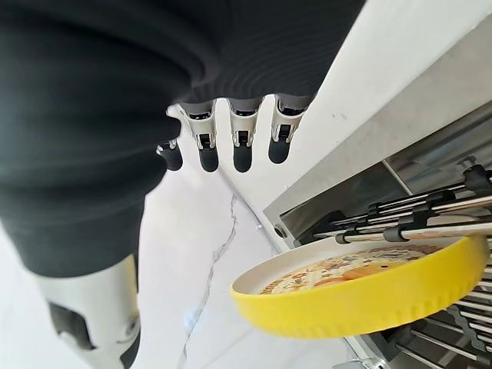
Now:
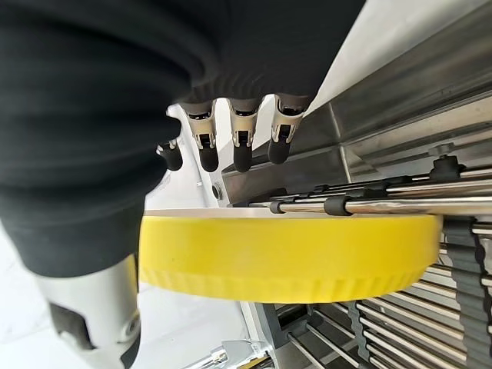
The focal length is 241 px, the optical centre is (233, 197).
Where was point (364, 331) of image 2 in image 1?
[469, 324]
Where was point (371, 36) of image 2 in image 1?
[367, 112]
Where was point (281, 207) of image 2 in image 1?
[346, 238]
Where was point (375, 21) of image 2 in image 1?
[366, 104]
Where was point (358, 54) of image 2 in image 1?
[362, 122]
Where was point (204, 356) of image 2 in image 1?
out of view
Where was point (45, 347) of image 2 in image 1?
out of view
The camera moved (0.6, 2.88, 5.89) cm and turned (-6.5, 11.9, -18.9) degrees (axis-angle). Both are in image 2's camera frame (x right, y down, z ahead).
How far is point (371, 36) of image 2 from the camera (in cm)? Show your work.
Same point in image 1: (367, 112)
Lens distortion: small
Without the rotation = (367, 112) rotated by (6.5, -11.9, 18.9) degrees = (334, 128)
Disparity in y = 128 - 36 = 92 px
Pixels from centre = 128 - 197 = -69 px
Depth = (focal length * move down - pixels from centre * move ahead) / disparity = (241 * 2.88 - (-69) * 5.89) / 92 = (694.08 - (-406.41)) / 92 = 1100.49 / 92 = 12.0 cm
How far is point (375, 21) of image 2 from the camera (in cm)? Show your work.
Same point in image 1: (366, 104)
Lens distortion: small
Without the rotation = (366, 104) rotated by (6.5, -11.9, 18.9) degrees = (336, 121)
Disparity in y = 121 - 21 = 100 px
Pixels from centre = 121 - 197 = -76 px
Depth = (focal length * move down - pixels from centre * move ahead) / disparity = (241 * 2.88 - (-76) * 5.89) / 100 = (694.08 - (-447.64)) / 100 = 1141.72 / 100 = 11.4 cm
